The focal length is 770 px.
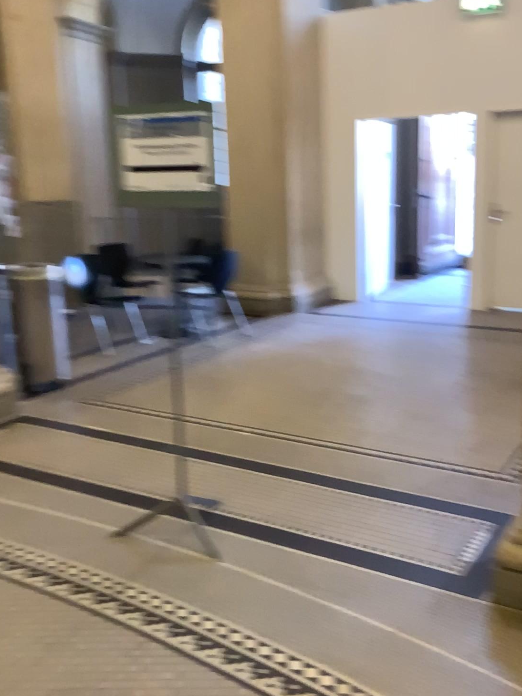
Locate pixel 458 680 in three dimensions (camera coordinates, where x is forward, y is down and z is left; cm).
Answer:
(235, 100, -60)

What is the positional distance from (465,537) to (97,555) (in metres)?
1.53

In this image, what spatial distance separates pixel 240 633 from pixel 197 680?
262 mm

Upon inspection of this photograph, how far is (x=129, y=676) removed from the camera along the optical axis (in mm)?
2453

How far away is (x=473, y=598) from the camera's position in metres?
2.79

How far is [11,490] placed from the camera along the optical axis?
3.88m

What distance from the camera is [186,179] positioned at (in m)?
3.04

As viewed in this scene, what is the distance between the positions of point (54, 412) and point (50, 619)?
7.78 ft

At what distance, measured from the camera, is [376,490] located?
3.71 metres

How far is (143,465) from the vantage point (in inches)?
163

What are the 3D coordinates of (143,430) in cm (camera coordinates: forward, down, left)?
(466, 49, 70)

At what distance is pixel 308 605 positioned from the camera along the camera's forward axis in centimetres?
278

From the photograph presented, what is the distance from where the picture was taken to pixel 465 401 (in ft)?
15.9

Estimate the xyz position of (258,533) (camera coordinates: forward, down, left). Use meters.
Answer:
(3.33, 0.79, 0.01)

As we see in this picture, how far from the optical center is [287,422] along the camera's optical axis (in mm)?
4700
